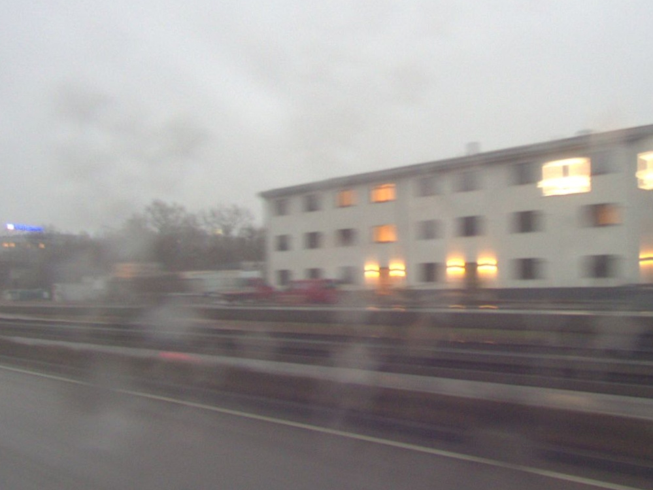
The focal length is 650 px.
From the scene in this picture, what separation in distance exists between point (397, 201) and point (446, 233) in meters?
4.94

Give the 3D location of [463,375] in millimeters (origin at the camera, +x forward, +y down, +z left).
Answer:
(6804, 1350, -1476)

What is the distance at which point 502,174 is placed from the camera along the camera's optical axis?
40783 millimetres

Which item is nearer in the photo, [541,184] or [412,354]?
[412,354]

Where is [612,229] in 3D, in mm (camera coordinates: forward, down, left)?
(35668, -892, -16264)

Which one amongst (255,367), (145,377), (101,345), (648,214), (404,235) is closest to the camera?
(255,367)

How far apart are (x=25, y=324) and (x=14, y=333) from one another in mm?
1778

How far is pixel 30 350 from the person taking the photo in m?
18.3

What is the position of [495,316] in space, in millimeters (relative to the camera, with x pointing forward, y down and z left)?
(6843, 748, -1830)

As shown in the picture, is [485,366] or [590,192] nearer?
[485,366]

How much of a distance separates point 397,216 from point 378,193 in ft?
8.32

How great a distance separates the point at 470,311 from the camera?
7.19 m

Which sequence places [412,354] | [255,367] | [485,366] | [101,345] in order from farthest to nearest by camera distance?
[101,345] > [255,367] > [412,354] > [485,366]

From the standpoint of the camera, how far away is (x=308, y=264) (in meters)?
53.6

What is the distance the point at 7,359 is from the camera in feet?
51.7

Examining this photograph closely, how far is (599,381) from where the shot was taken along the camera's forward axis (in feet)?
19.0

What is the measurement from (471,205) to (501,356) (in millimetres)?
36712

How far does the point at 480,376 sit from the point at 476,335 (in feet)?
1.87

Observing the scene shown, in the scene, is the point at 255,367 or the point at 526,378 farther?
the point at 255,367

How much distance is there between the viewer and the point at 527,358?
6449 mm

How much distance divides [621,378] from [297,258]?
161 ft

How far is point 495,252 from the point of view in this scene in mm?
40983

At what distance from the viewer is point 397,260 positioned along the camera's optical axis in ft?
154
